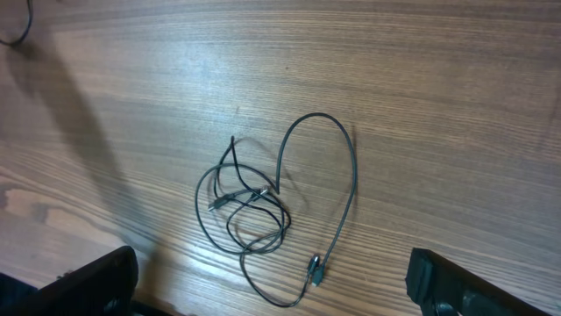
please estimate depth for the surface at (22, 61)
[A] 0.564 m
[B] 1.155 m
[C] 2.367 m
A

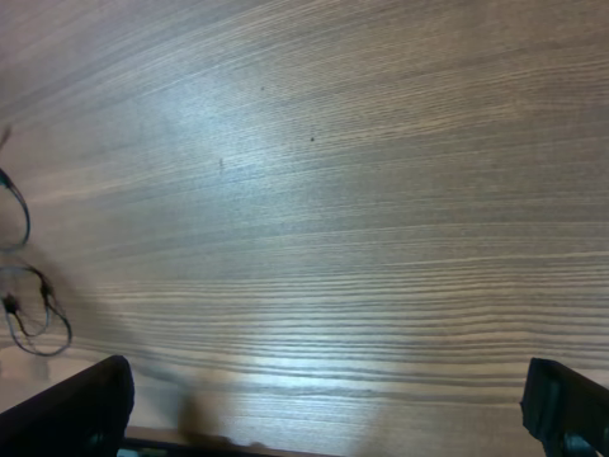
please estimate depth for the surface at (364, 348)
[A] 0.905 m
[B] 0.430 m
B

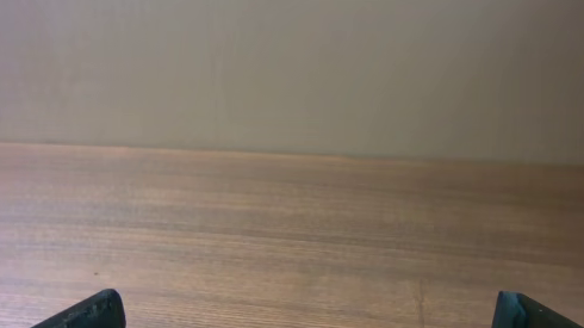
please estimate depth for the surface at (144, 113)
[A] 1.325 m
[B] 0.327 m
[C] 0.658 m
C

